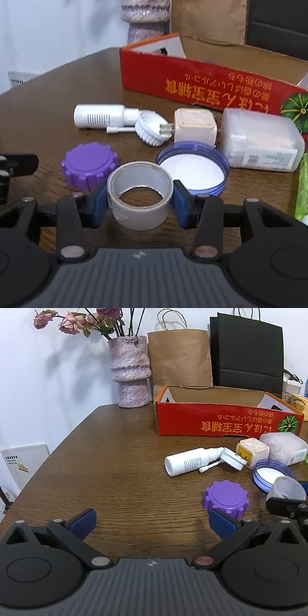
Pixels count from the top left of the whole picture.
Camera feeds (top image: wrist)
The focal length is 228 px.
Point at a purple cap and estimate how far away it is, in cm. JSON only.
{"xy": [89, 164], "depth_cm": 19.8}
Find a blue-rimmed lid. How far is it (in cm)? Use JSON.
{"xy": [193, 169], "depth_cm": 21.1}
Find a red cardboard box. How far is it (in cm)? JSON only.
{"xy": [225, 88], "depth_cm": 28.7}
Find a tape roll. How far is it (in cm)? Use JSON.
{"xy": [140, 193], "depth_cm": 18.8}
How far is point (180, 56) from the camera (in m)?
0.516
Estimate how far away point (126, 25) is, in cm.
69.9
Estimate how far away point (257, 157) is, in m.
0.196
